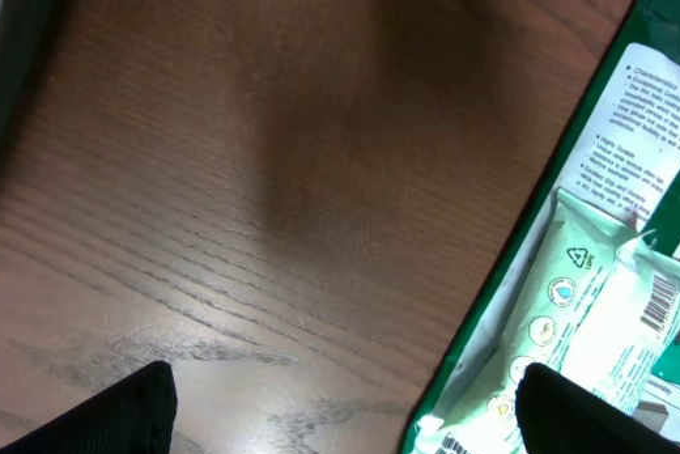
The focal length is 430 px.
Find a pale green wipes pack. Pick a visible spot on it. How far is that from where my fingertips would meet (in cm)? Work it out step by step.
Where the fingertips would meet: at (338, 387), depth ≈ 9.5 cm
Pale green wipes pack: at (608, 293), depth ≈ 18.4 cm
Ahead = object depth - fingertip depth = 18.4 - 9.5 = 8.9 cm
Right of the fingertips ≈ 11.7 cm
Down from the fingertips ≈ -0.9 cm
Distance = √(ahead² + right² + down²) = √(8.9² + 11.7² + (-0.9)²) = 14.7 cm
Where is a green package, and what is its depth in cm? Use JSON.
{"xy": [655, 156], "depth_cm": 19.7}
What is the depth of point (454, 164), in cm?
20.2
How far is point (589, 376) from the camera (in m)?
0.187
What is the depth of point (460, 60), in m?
0.197
